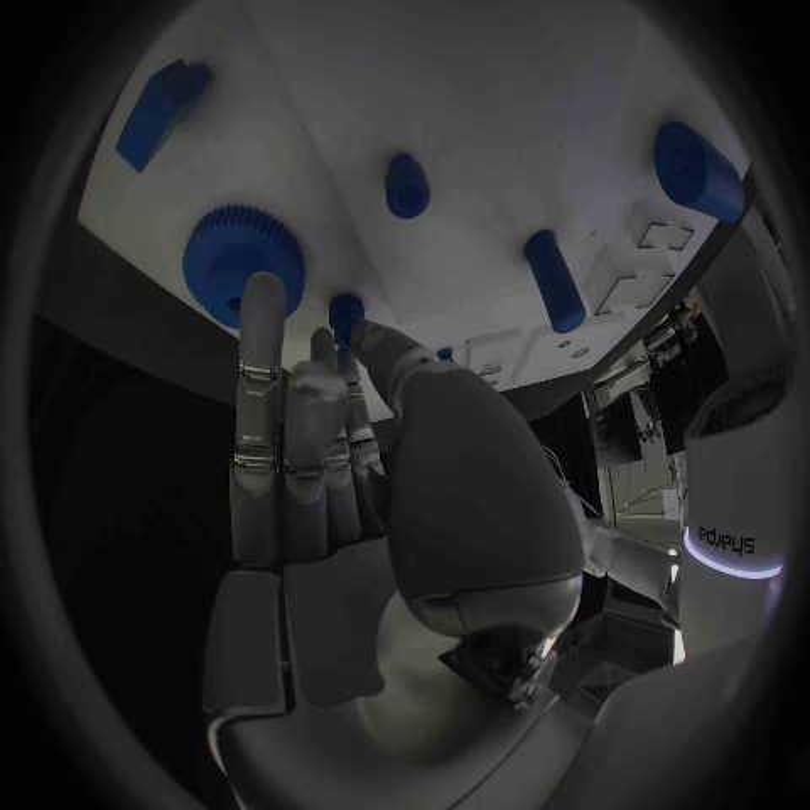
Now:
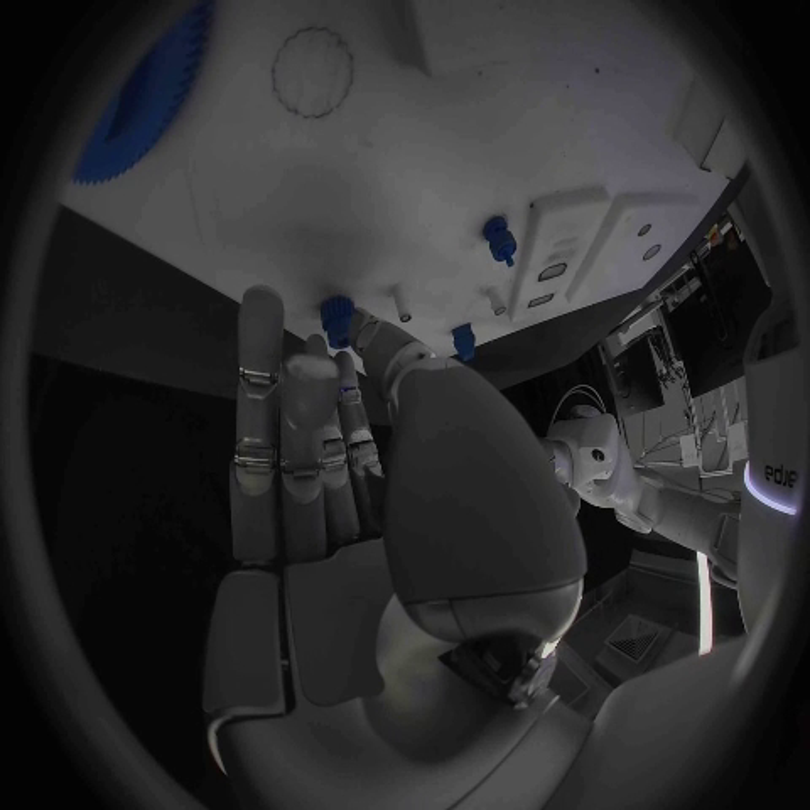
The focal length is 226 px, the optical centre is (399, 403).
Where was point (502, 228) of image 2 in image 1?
[446, 355]
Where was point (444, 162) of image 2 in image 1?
[409, 332]
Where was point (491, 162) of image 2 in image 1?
[436, 329]
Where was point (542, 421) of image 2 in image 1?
hidden
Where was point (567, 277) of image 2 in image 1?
[506, 371]
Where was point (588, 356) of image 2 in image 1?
[572, 408]
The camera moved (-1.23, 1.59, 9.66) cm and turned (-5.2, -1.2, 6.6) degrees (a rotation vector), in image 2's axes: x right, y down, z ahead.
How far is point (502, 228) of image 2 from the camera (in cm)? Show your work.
Match in image 1: (446, 355)
Lens distortion: too large to triangulate
Depth ≈ 9.8 cm
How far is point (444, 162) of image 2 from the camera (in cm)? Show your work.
Match in image 1: (409, 332)
Lens distortion: too large to triangulate
Depth ≈ 6.9 cm
